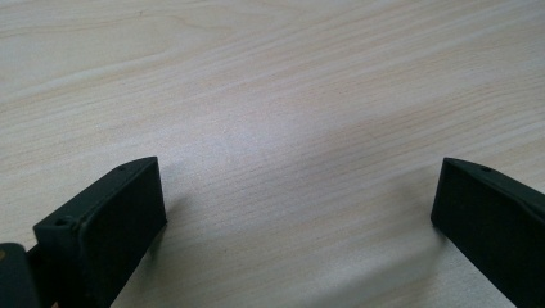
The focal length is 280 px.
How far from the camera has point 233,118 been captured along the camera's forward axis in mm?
117

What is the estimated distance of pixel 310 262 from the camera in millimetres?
93

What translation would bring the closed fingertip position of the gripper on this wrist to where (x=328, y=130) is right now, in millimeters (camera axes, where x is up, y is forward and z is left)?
(17, 1, -13)

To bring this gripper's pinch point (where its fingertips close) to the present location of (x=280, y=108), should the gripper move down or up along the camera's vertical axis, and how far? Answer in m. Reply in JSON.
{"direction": "up", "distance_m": 0.027}

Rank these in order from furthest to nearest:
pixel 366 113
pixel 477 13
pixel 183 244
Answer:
pixel 477 13, pixel 366 113, pixel 183 244

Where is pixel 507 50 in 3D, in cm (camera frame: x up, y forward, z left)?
(5.0, 13.2, -11.2)

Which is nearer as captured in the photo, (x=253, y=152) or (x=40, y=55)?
(x=253, y=152)

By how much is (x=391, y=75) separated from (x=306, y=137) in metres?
0.05

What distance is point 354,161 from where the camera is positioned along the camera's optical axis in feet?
0.36

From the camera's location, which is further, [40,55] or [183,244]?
[40,55]

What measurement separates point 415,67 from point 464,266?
86mm

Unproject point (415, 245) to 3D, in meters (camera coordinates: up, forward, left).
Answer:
(-0.032, 0.096, -0.049)

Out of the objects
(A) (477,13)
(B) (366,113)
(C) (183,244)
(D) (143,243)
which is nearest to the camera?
(D) (143,243)

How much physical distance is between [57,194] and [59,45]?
79mm

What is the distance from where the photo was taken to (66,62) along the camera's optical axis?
0.430 feet

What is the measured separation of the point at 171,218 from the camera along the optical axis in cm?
10.1

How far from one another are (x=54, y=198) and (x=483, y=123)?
0.17m

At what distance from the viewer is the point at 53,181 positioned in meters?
0.10

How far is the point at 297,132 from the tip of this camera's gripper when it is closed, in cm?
1.6

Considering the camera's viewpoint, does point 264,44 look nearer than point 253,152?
No

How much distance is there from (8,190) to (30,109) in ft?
0.12

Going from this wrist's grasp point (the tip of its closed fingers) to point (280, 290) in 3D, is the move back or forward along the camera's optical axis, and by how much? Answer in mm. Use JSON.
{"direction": "back", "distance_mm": 24}

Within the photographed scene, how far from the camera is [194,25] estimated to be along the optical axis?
0.14 m

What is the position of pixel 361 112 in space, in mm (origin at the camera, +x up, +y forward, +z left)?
(18, 118, -38)

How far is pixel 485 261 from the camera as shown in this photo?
72mm

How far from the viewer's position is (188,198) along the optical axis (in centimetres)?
10.3

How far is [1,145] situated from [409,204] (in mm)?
162
